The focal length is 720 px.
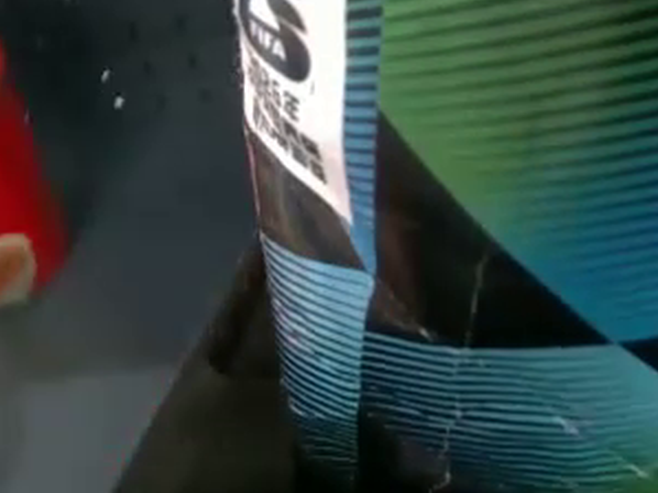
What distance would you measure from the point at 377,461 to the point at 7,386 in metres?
0.312

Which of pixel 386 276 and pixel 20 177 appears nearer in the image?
pixel 386 276

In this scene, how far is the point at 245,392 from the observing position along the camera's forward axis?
0.074 metres

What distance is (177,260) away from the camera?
368 millimetres

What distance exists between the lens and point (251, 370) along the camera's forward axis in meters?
0.076

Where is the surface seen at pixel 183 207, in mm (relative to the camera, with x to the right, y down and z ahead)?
(-73, -21, 387)

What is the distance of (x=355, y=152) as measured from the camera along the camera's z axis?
0.148 feet

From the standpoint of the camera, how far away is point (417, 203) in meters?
0.045

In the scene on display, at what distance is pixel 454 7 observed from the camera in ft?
0.122

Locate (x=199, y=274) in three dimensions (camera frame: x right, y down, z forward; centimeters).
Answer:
(-6.0, 1.3, 36.1)

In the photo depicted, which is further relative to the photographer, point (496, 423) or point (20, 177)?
point (20, 177)

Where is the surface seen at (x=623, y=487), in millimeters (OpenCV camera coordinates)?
(24, 19, 56)

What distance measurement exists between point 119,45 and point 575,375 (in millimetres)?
389

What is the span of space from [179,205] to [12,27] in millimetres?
124

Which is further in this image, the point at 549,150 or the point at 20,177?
the point at 20,177

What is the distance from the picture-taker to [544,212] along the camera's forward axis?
0.139ft

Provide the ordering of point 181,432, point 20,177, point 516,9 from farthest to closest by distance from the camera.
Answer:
point 20,177, point 181,432, point 516,9

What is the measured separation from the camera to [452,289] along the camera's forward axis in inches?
1.90

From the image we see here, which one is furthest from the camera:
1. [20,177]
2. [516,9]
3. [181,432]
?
[20,177]

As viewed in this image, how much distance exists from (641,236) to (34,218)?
34.2cm

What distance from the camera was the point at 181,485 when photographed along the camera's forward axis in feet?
0.218

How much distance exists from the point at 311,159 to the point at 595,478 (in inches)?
1.32
